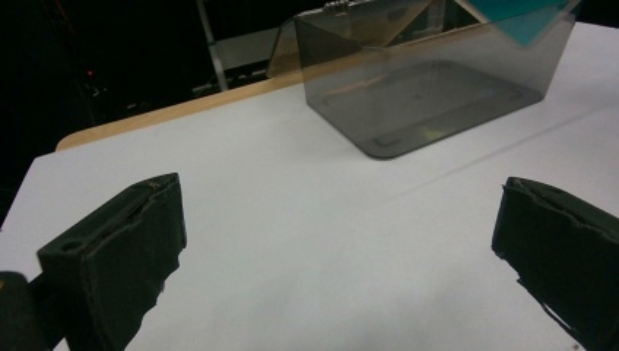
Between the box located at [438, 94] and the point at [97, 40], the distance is 72.4 in.
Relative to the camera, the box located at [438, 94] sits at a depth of 10.4 in.
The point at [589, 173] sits 9.6 in from the camera.
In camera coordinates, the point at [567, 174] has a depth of 9.7 in.
